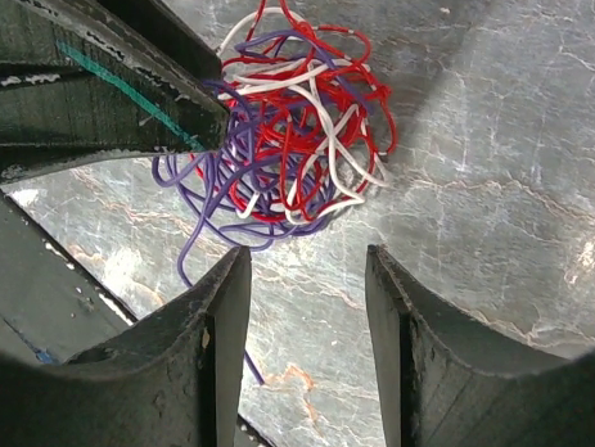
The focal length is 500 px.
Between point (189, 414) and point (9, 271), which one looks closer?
point (189, 414)

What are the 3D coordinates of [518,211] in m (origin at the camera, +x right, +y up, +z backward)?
(0.078, 0.004, -0.174)

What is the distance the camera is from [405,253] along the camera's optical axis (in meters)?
0.195

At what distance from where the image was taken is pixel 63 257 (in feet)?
0.917

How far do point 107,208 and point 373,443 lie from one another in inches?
6.70

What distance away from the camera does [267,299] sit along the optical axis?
8.88 inches

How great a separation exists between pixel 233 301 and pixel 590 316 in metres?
0.127

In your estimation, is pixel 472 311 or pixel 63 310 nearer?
pixel 472 311

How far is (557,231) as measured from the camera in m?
0.170

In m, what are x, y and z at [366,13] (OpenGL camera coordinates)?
(0.027, 0.080, -0.187)

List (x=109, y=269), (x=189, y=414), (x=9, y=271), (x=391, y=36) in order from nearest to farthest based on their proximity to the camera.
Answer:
(x=189, y=414), (x=391, y=36), (x=109, y=269), (x=9, y=271)

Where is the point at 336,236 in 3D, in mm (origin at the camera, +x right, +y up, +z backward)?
(16, -5, -207)

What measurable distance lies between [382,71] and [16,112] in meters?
0.129

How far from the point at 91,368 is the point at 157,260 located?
18.7cm

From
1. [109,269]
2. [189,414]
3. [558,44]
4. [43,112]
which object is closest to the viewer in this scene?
[189,414]

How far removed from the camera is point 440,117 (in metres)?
0.181

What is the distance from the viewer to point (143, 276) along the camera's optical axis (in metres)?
0.256

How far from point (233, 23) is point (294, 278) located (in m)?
0.113

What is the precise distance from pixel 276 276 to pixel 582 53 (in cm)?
14.4

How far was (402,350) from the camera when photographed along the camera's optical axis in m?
0.094

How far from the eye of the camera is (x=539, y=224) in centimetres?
17.2

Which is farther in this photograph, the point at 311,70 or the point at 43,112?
the point at 311,70

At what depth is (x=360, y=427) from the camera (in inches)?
8.44
